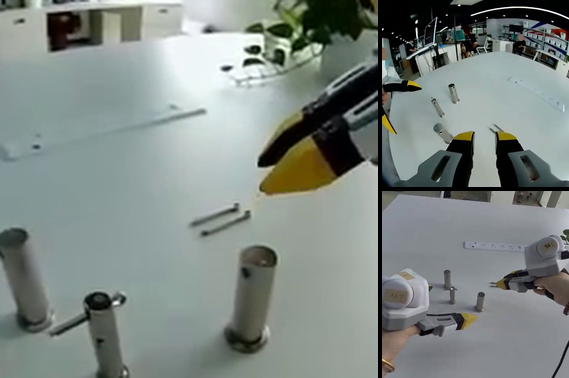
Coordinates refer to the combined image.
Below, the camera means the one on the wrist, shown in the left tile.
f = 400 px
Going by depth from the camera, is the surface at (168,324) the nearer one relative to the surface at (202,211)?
yep

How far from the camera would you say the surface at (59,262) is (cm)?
29 centimetres, roughly.

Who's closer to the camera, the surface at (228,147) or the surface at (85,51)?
Pretty sure it's the surface at (228,147).

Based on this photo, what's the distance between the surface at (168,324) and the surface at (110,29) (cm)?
About 361 centimetres.

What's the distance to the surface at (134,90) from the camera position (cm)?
About 68 centimetres.

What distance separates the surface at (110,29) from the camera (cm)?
Depth: 342 centimetres.

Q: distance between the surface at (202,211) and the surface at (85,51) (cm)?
Roughly 80 centimetres.

